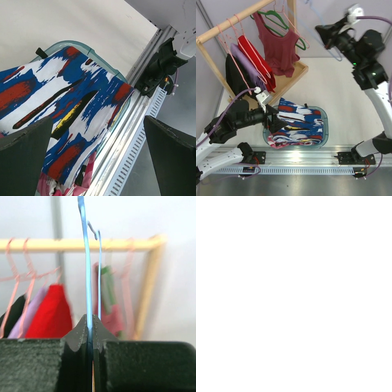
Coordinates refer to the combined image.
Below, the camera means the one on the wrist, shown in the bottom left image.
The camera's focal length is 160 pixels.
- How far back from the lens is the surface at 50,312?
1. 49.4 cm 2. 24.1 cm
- 1
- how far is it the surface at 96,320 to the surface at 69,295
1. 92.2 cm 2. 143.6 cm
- 1
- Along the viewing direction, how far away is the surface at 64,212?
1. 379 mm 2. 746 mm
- 2
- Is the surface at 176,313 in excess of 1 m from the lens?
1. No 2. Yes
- 1
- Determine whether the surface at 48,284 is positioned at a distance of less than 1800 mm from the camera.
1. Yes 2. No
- 1
